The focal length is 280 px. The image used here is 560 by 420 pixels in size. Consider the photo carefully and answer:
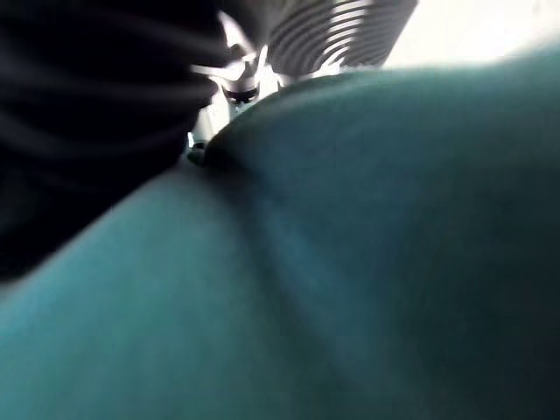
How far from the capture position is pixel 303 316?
0.211ft

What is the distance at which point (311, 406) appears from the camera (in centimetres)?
5.3

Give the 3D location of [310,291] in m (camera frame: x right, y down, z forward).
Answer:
(0.010, 0.017, 0.067)

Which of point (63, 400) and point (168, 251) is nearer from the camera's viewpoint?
point (63, 400)

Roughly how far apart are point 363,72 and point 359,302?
52 mm

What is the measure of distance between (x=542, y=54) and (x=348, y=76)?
34 millimetres

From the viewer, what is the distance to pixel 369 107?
69 millimetres

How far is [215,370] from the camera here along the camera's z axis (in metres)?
0.05

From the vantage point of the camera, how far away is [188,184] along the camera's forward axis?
0.09 m

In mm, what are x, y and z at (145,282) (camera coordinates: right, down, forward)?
(-28, 14, 65)

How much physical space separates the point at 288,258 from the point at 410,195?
0.03 m

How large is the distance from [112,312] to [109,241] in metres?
0.02

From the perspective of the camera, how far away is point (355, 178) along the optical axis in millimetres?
70

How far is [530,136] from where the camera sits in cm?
5.3

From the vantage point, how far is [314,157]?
0.252 ft

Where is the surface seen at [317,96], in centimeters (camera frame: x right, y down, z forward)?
(1.4, -3.4, 7.5)

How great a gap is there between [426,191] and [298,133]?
37 millimetres

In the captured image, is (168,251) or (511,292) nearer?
(511,292)

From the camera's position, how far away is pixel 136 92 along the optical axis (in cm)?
7.3

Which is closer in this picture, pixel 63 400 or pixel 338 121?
pixel 63 400

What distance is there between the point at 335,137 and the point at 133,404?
2.89 inches
